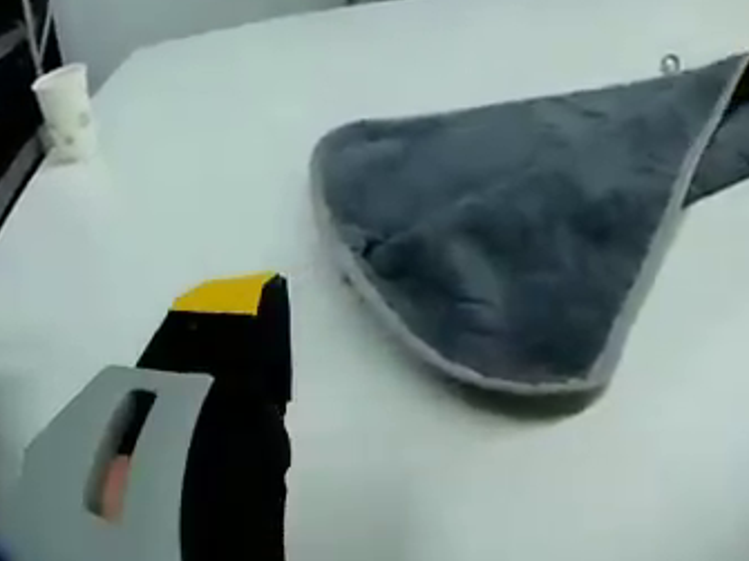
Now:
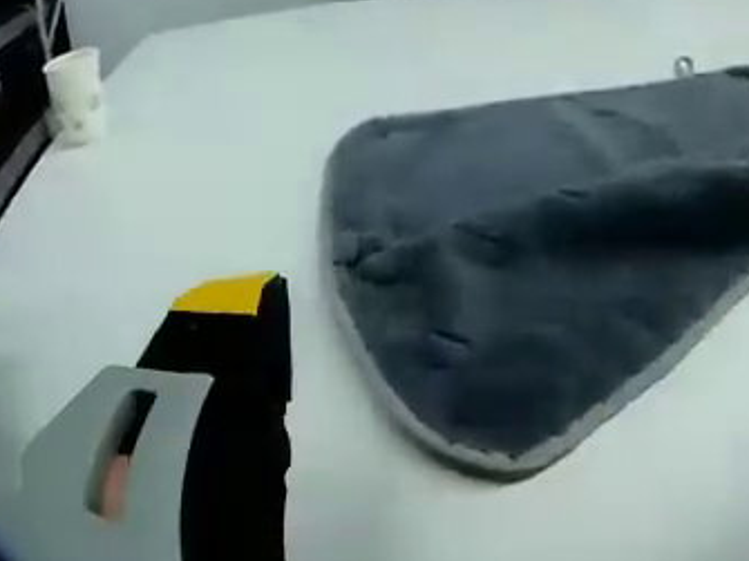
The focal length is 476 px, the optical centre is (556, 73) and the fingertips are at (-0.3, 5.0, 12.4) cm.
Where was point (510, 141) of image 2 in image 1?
[498, 144]
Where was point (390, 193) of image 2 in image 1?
[378, 196]
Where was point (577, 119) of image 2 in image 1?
[564, 120]
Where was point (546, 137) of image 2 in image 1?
[533, 139]
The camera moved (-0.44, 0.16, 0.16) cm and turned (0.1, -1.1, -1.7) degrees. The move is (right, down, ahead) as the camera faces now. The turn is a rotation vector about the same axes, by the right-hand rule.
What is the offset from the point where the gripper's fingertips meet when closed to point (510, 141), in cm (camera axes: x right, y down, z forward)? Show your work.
In image 1: (498, 144)
Lens distortion: small
Without the rotation = (498, 144) rotated by (-0.1, 1.1, 1.7) degrees = (505, 143)
Disparity in x = 505 − 510 = -5 px, too small to triangulate
Estimated depth ≈ 34.9 cm
Right of the camera = (x − centre x) × depth / focal length = (510 − 556) × 34.9 / 476 = -3.4 cm
Down from the camera = (y − centre y) × depth / focal length = (141 − 73) × 34.9 / 476 = 5.0 cm
Offset = (right, down, depth) − fingertips = (-3.4, 5.0, 34.9) − (-0.3, 5.0, 12.4) = (-3.1, 0.0, 22.5) cm
Would closing now pinch that exact spot? no
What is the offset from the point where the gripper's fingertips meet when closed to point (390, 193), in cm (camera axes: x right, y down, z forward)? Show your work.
In image 1: (378, 196)
Lens distortion: too large to triangulate
Estimated depth ≈ 27.6 cm
Right of the camera ≈ -10.3 cm
Down from the camera ≈ 7.4 cm
Offset = (right, down, depth) − fingertips = (-10.3, 7.4, 27.6) − (-0.3, 5.0, 12.4) = (-10.0, 2.4, 15.2) cm
Would closing now pinch that exact spot? no
